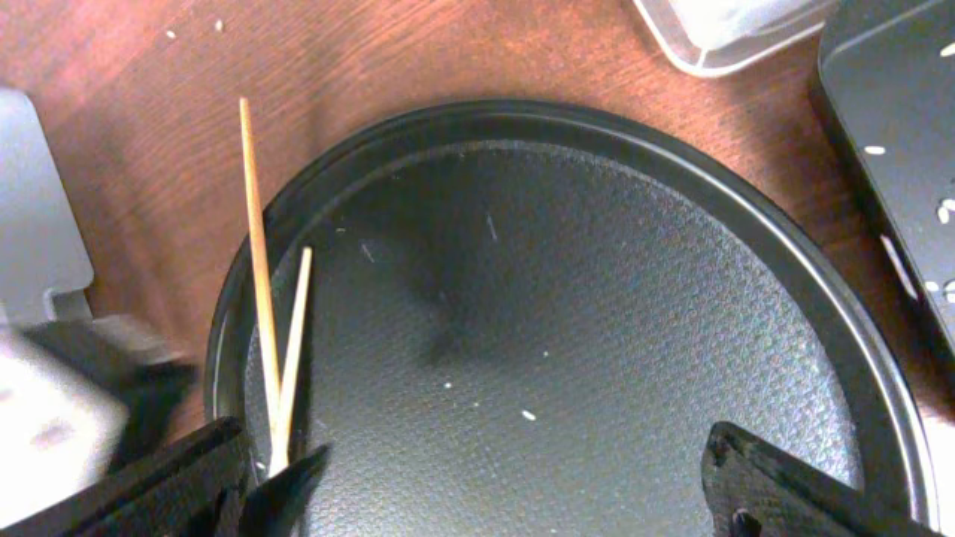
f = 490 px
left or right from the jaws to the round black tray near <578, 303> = right
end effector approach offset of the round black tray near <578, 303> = 130 millimetres
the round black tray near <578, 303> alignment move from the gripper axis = 49 millimetres right / 39 millimetres down
